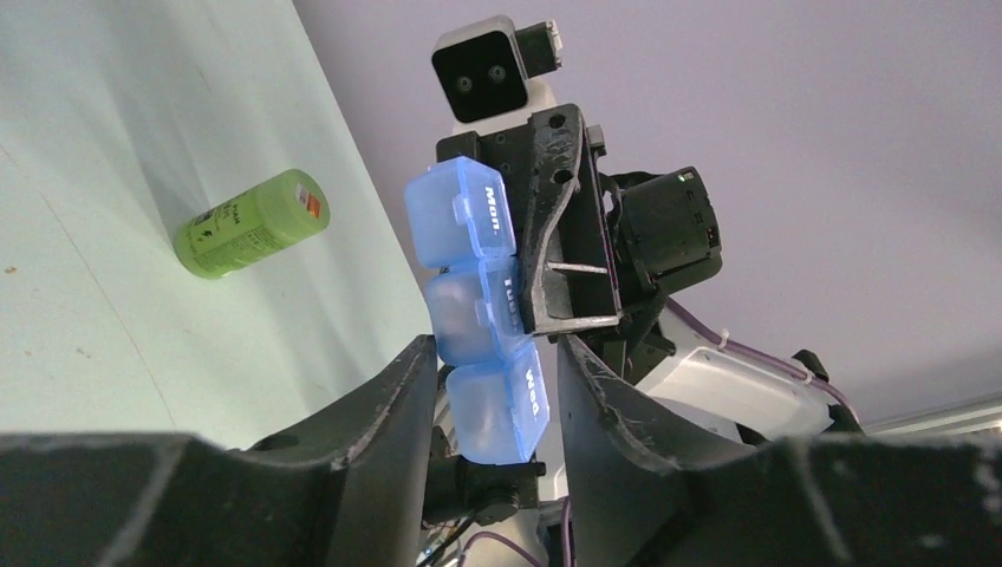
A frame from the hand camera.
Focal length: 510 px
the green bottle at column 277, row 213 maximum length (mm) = 116
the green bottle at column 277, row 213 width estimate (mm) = 46
